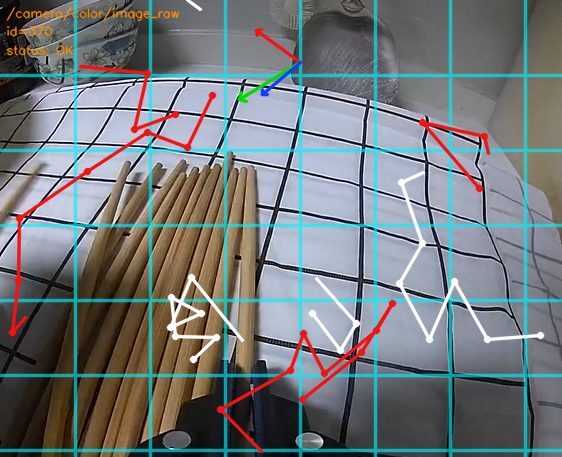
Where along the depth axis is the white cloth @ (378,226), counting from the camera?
About 189 mm
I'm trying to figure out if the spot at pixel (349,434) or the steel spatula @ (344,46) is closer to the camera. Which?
The spot at pixel (349,434)
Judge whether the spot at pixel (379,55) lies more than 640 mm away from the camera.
No
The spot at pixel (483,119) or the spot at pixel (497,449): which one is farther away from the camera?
The spot at pixel (483,119)
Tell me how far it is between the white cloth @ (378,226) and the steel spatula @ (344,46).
About 167 mm
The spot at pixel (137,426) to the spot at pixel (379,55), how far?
About 307 mm
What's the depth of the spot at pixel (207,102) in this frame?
About 244 mm
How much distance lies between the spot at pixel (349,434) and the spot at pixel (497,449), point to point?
About 71 mm
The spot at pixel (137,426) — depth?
About 94 mm
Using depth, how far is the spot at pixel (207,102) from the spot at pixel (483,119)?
About 325 mm
